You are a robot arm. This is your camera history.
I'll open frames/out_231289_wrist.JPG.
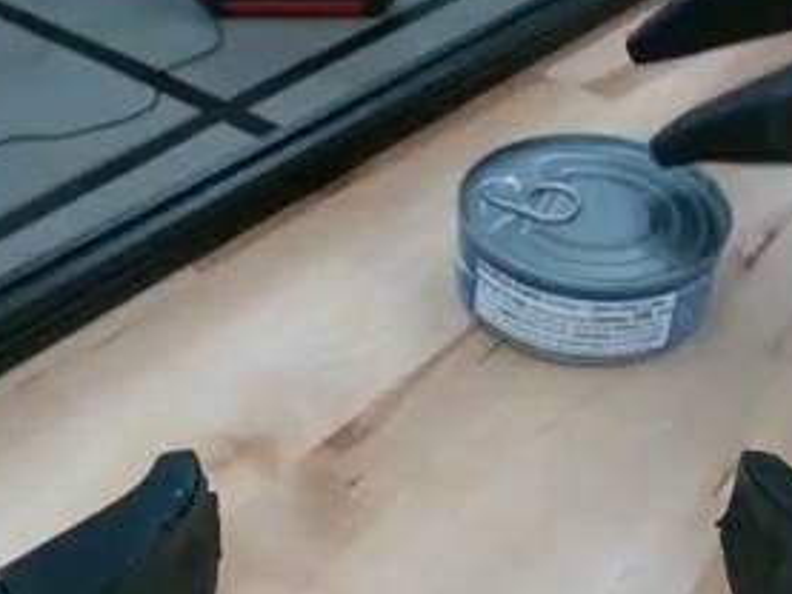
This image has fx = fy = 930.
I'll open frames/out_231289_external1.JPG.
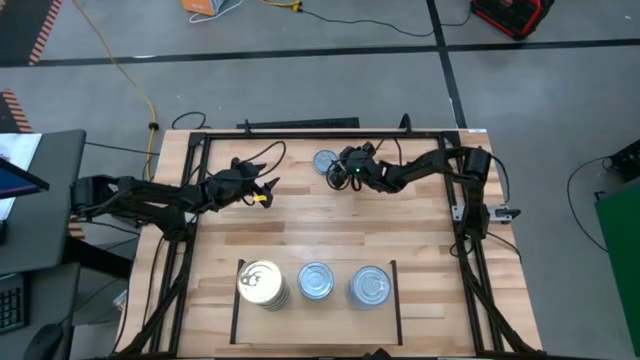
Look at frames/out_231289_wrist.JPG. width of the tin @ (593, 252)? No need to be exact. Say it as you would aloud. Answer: eight centimetres
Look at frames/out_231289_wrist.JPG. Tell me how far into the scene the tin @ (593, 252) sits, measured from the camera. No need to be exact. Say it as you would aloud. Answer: twenty-nine centimetres
